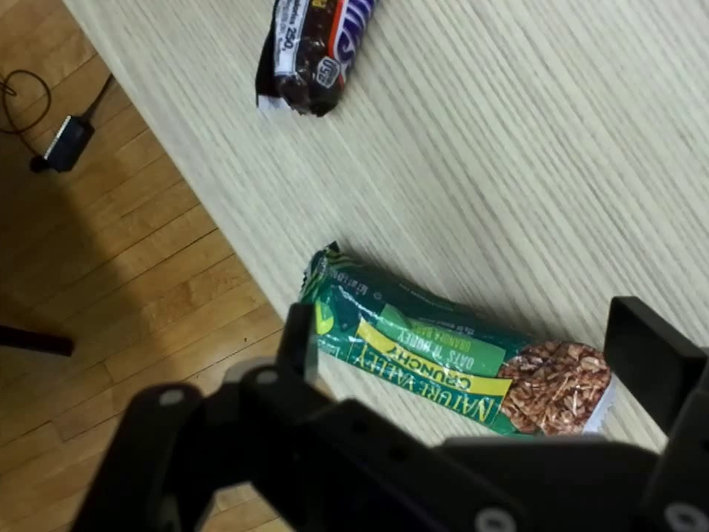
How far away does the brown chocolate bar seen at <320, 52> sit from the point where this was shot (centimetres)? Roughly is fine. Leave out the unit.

21

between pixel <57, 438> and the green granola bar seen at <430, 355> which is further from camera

pixel <57, 438>

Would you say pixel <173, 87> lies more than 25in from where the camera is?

Nope

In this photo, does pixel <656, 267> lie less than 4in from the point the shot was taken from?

Nope

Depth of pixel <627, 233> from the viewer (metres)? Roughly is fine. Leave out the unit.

0.23

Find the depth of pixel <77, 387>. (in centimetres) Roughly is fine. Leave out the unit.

111

